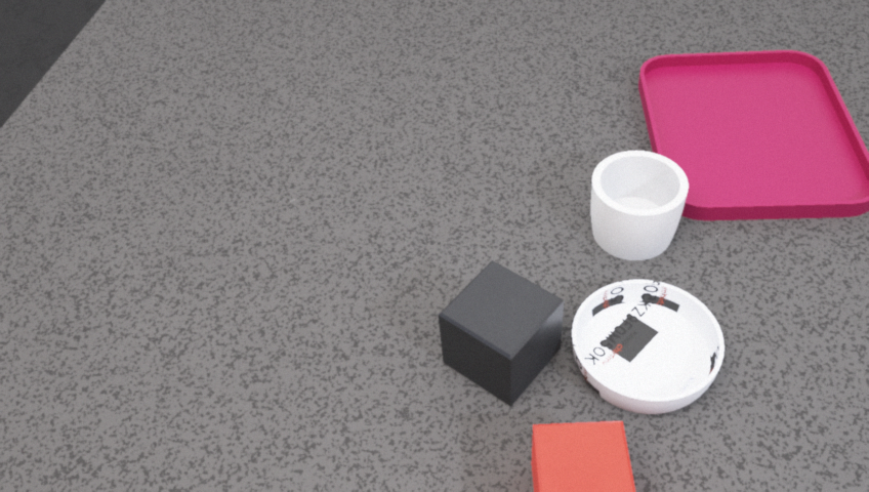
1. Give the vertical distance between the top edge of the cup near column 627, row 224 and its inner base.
About 3.2 centimeters
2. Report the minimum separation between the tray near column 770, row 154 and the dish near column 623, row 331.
About 7.1 centimeters
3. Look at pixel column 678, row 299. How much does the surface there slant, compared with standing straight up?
About 5 degrees
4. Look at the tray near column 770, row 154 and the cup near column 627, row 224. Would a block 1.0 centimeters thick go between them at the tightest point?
No
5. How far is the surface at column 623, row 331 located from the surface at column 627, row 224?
About 5.9 centimeters
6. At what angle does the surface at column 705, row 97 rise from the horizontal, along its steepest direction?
About 0 degrees
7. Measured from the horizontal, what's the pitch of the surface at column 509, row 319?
About 0 degrees
